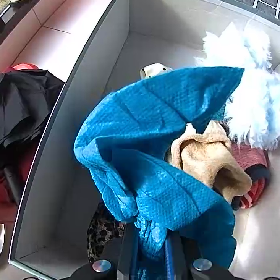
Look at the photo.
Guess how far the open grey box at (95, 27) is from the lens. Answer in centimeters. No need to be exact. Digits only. 18
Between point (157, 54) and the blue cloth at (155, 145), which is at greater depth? point (157, 54)
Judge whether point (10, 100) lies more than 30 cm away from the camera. yes
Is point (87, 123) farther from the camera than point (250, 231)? no
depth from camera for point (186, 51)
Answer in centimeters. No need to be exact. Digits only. 29
